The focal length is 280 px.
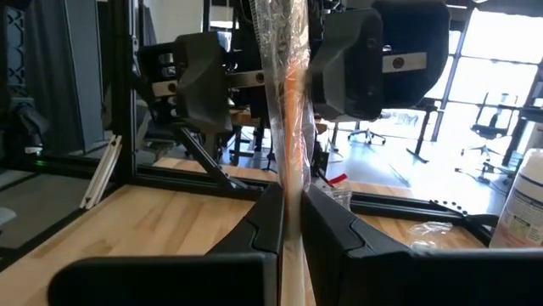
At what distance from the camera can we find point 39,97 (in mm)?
2463

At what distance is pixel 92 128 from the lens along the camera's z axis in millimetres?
2969

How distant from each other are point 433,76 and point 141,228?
0.450m

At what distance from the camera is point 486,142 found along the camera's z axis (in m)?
3.767

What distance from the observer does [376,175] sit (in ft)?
10.192

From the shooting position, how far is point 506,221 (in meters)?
0.347

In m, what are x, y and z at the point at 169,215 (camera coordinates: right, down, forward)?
(-0.179, 0.115, 0.490)

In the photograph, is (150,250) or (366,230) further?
(150,250)

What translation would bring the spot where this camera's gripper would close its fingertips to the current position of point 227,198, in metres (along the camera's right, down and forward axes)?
(-0.099, 0.081, 0.468)

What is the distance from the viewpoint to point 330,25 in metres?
0.146

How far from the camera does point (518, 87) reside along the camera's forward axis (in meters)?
3.738

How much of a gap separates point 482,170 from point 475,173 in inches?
5.96

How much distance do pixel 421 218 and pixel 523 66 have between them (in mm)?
4568

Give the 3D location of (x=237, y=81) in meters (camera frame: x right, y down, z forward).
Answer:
(-0.021, -0.045, 0.179)

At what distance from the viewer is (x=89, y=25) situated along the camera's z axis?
2.868 m

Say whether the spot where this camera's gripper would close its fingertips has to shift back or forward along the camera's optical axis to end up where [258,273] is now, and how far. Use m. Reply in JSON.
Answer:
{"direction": "back", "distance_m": 0.075}

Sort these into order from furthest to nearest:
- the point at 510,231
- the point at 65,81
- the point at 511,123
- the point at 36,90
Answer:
1. the point at 511,123
2. the point at 65,81
3. the point at 36,90
4. the point at 510,231

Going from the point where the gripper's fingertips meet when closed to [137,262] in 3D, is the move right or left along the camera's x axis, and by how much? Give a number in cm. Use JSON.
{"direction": "left", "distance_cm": 2.7}

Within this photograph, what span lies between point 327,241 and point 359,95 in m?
0.107

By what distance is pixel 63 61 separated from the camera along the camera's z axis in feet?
8.617

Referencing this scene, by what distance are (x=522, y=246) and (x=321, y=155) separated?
333 millimetres

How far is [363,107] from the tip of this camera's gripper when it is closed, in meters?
0.078

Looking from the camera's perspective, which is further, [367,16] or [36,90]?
[36,90]

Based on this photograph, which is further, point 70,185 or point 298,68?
point 70,185

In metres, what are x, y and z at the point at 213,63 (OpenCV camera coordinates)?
(-0.031, -0.048, 0.152)

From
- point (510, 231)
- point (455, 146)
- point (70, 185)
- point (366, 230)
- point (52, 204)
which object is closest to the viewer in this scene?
point (366, 230)

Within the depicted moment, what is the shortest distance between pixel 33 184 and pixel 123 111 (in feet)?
0.764
